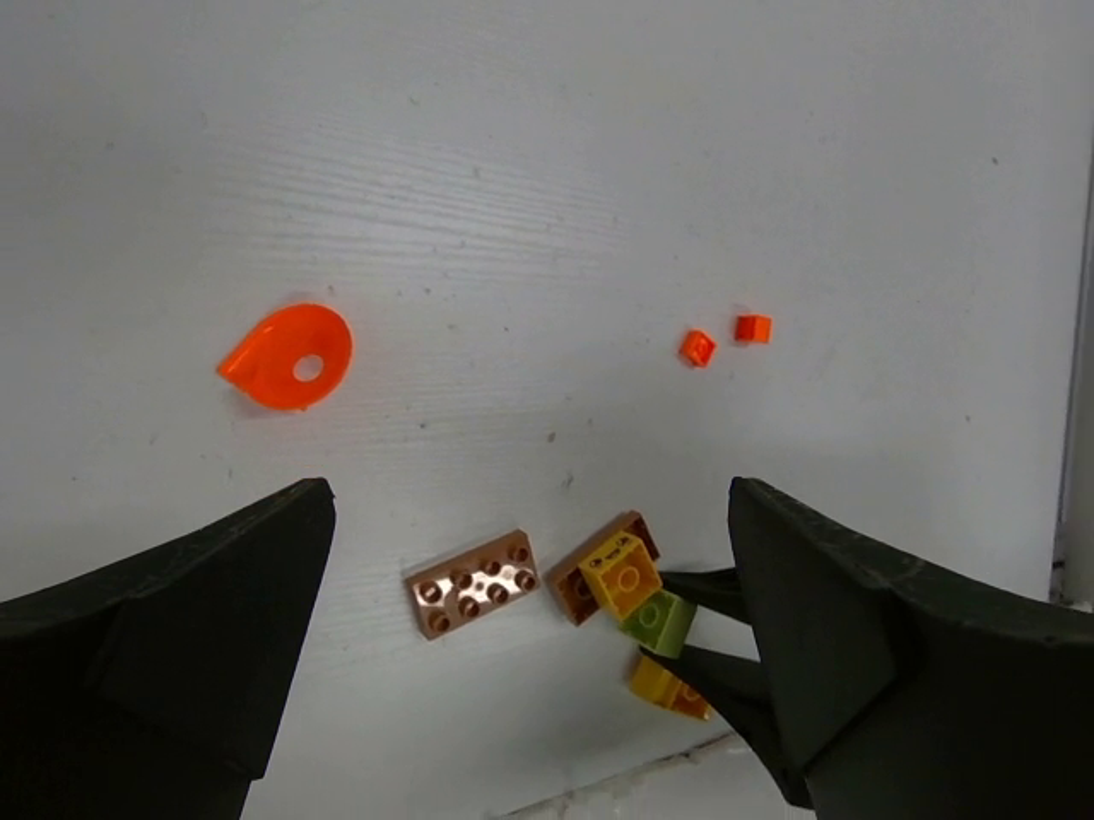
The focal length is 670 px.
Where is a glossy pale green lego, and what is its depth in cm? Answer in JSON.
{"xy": [658, 624], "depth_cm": 35.3}
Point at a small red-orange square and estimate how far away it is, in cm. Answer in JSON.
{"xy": [696, 349], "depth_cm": 38.7}
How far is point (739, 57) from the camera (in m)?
0.389
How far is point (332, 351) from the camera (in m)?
0.276
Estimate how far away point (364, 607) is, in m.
0.311
